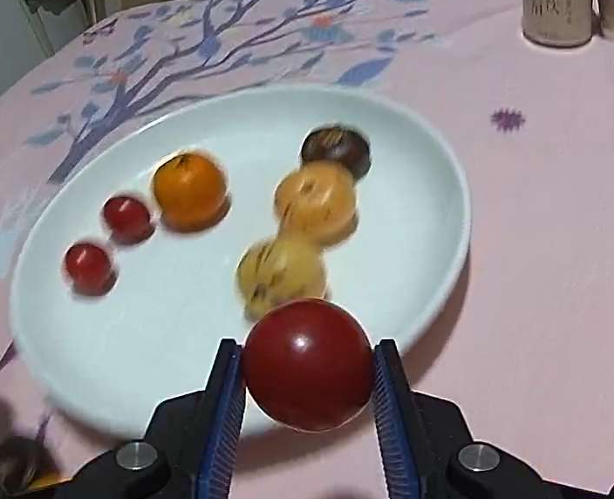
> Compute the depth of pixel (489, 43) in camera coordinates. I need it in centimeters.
43.2
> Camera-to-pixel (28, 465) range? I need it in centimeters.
20.8
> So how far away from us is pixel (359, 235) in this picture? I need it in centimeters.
29.1
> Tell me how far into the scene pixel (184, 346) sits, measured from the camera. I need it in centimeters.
26.2
